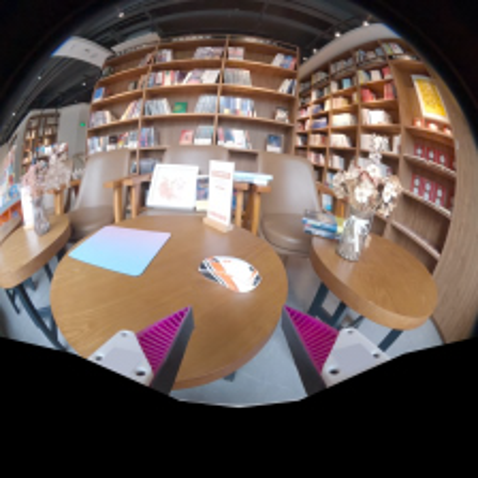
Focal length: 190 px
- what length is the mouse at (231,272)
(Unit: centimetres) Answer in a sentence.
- Based on the photo, the length of the mouse at (231,272) is estimated at 11.4 centimetres.
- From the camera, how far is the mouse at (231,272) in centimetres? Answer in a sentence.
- The distance between the lens and the mouse at (231,272) is 35.5 centimetres.
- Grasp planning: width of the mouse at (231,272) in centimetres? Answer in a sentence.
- The width across the mouse at (231,272) works out to 5.5 centimetres.
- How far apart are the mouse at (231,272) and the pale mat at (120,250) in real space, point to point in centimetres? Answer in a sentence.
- distance from the mouse at (231,272) to the pale mat at (120,250) is roughly 28.9 centimetres
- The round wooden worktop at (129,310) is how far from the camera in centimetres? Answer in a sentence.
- The photo places the round wooden worktop at (129,310) at a depth of 25.2 centimetres.
